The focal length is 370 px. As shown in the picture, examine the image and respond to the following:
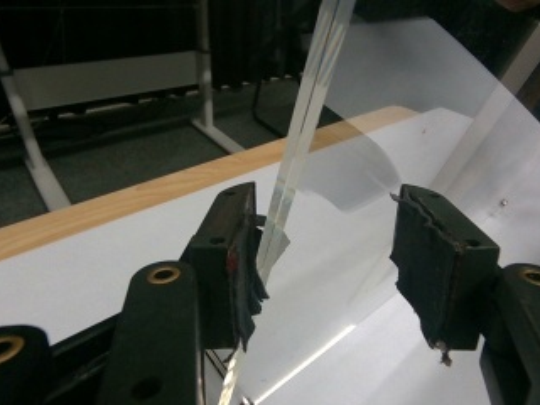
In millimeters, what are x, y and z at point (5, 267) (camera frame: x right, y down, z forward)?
(-184, 45, 266)

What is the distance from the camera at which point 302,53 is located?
170.3 cm

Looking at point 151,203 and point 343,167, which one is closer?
point 343,167

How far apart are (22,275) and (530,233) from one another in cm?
41.4

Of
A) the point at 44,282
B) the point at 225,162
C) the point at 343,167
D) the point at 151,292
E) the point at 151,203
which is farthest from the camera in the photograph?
the point at 225,162

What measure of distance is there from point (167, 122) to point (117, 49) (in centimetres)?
40.5

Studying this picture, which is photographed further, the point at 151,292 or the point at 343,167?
the point at 343,167

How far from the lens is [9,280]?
0.840ft

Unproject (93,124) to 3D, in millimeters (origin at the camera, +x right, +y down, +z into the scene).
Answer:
(-860, -384, 1847)

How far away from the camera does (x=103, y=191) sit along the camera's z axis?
56.96 inches

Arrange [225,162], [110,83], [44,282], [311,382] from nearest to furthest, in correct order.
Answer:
[311,382] < [44,282] < [225,162] < [110,83]

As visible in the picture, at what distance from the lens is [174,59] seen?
1.67 meters

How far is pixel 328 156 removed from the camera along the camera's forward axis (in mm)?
98

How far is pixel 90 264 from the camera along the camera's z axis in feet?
0.89

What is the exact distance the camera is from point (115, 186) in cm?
147.9

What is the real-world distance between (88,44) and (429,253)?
1943 millimetres

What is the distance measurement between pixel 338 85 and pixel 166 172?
157.3cm

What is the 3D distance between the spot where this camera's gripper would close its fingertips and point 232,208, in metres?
0.03

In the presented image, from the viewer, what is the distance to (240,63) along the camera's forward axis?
2.33 m

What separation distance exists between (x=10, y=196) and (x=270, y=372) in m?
1.53

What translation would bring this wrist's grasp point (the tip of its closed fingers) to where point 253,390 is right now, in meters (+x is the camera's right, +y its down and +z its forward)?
(-0.025, 0.097, 0.083)

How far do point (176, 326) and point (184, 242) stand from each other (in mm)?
242

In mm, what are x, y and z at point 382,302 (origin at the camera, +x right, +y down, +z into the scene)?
(76, 68, 243)

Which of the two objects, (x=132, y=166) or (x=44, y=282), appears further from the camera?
(x=132, y=166)

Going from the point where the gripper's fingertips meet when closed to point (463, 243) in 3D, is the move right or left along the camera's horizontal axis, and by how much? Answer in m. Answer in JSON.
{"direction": "right", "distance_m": 0.021}

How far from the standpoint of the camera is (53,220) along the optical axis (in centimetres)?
33.3

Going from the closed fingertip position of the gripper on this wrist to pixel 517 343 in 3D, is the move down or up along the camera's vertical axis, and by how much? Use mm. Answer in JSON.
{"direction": "down", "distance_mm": 21}
